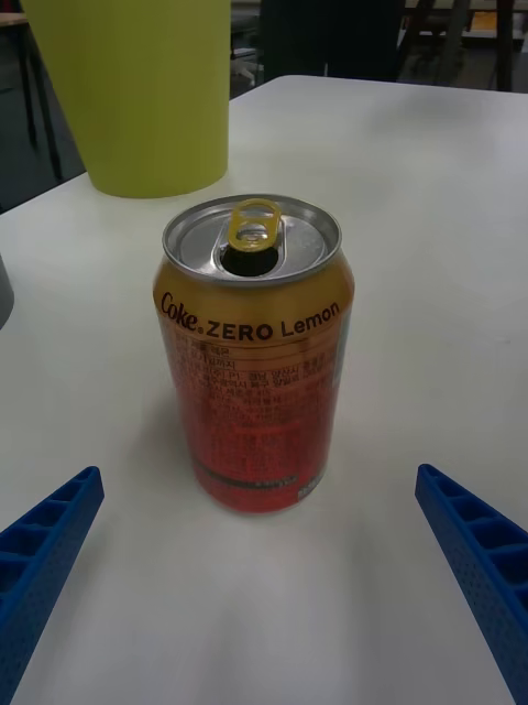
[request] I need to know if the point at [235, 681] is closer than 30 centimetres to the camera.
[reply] Yes
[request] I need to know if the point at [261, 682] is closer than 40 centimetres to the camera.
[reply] Yes
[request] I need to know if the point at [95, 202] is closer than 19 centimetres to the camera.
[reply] No
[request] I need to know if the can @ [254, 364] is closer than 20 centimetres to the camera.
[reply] Yes
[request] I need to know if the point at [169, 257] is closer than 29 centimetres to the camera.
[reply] Yes
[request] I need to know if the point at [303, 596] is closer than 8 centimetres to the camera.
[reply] No
